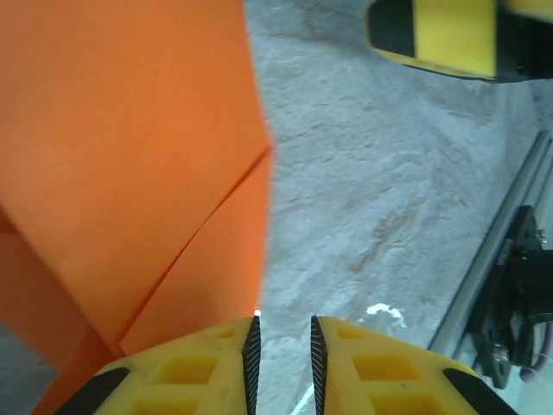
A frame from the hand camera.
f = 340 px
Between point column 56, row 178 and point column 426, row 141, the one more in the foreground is point column 56, row 178.
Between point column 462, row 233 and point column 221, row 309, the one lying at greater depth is point column 462, row 233.
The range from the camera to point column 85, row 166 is 4 inches.
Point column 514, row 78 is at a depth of 6 inches.
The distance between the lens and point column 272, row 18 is 6 inches.
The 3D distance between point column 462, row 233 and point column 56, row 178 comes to 10 inches.
